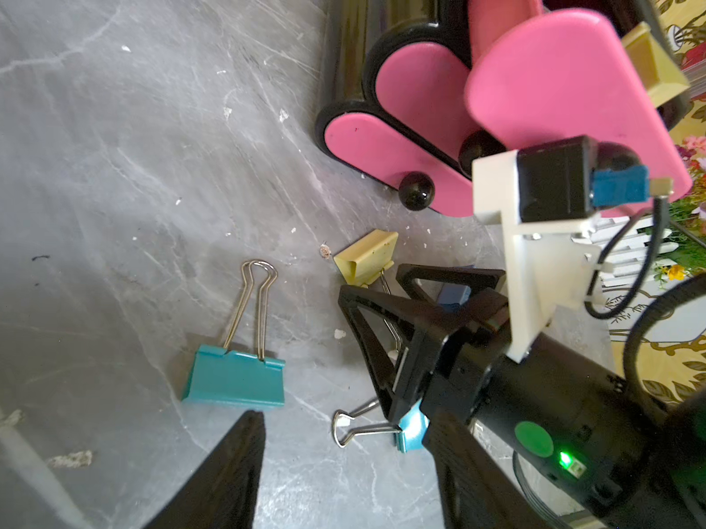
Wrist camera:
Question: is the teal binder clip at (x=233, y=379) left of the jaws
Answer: yes

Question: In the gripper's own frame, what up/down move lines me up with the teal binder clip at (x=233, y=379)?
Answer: down 0.039 m

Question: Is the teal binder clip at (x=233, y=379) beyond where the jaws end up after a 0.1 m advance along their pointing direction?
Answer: no

